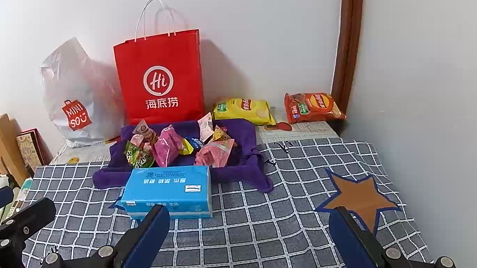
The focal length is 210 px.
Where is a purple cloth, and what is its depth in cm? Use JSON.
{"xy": [105, 178], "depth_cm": 38.1}
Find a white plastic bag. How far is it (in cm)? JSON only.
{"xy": [81, 94], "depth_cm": 42.7}
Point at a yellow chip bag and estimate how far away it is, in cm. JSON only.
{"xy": [255, 111], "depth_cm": 62.7}
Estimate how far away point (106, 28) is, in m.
0.47
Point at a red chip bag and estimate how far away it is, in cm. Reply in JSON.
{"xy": [302, 106], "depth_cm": 65.9}
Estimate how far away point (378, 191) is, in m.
0.40
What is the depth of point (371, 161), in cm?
51.6
